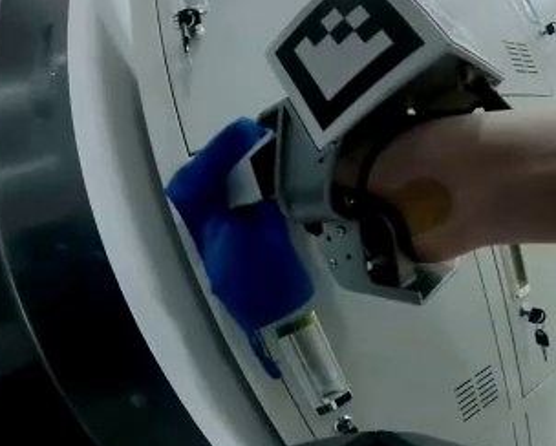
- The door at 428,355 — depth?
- ~0.247 m
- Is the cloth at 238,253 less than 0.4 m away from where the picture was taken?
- yes
